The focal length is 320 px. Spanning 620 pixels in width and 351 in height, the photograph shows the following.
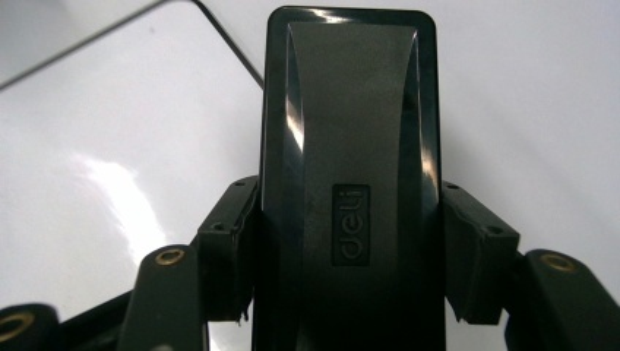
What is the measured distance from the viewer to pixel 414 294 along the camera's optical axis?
0.232 feet

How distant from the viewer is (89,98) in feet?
0.575

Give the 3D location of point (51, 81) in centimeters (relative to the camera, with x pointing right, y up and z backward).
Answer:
(-14.7, 5.4, -18.0)

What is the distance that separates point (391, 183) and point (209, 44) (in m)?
0.154

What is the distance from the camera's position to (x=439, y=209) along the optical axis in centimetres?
7.5

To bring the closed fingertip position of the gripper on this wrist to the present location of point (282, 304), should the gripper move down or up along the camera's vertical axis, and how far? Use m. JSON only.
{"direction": "down", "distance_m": 0.022}

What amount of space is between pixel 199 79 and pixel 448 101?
13.6 cm

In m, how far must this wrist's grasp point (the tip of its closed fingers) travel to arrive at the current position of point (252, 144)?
0.067

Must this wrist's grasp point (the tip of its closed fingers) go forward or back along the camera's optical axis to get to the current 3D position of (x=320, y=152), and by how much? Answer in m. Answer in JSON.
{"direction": "back", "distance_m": 0.037}

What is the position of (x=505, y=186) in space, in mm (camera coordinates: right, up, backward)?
(96, -6, -155)

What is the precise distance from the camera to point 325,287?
0.232ft

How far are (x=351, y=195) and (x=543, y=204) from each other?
0.130 metres

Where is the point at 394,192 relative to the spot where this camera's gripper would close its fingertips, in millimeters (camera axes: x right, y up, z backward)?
(11, 3, 39)

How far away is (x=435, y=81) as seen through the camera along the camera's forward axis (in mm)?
78

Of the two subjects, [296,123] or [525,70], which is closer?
[296,123]

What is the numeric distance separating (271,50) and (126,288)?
12.9cm

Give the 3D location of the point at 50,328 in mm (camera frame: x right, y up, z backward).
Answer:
(-38, -23, -47)

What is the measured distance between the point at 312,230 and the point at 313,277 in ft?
0.034

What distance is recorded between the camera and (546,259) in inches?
2.37

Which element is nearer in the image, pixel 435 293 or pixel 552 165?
pixel 435 293

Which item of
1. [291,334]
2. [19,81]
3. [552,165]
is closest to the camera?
[291,334]

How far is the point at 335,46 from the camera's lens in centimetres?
7.8

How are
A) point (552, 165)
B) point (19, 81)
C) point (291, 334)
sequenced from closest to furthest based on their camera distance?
point (291, 334)
point (552, 165)
point (19, 81)

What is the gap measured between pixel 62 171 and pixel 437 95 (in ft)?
0.596

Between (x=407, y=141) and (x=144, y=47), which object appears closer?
(x=407, y=141)

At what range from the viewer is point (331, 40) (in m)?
0.078

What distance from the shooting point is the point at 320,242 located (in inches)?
2.83
